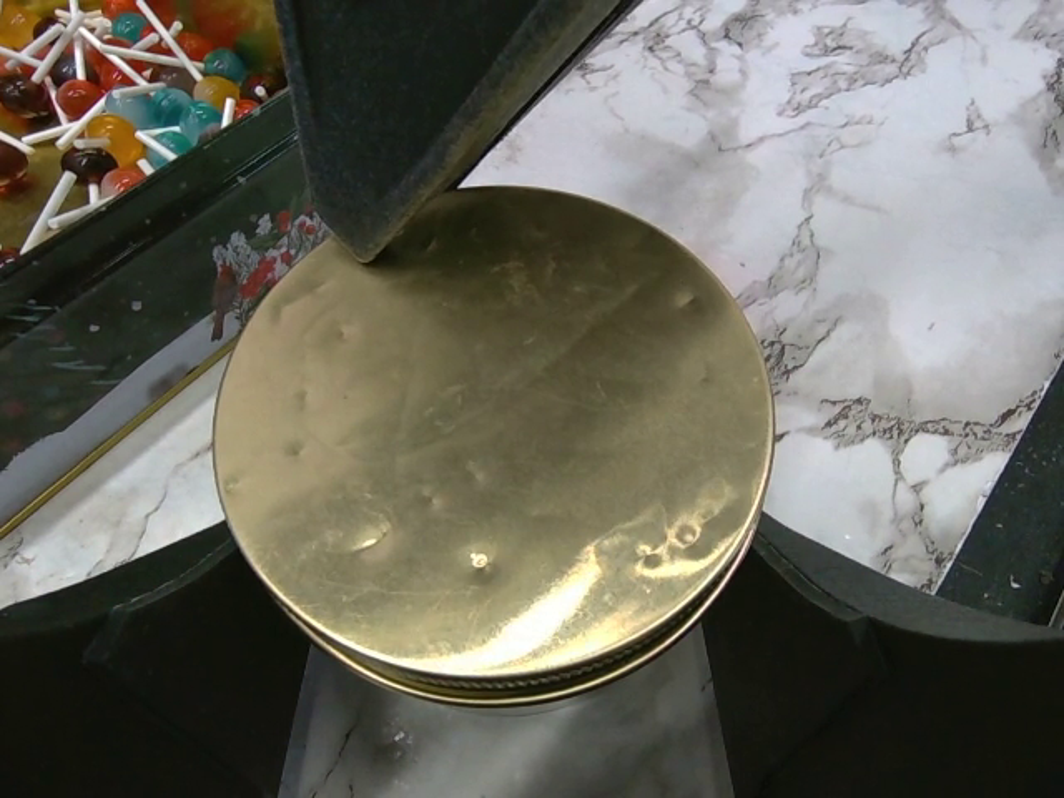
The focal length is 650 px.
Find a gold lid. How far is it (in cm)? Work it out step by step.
Location: (499, 441)
Edges: (235, 536), (753, 336)
Apparent size = √((753 − 235)² + (536 − 336)²) = 555 px
Physical size ≈ 7.9 cm
Distance = focal length × physical size ÷ apparent size = 650 × 7.9 ÷ 555 = 9.3 cm
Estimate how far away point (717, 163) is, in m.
0.22
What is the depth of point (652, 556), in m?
0.08
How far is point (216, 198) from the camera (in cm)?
14.9
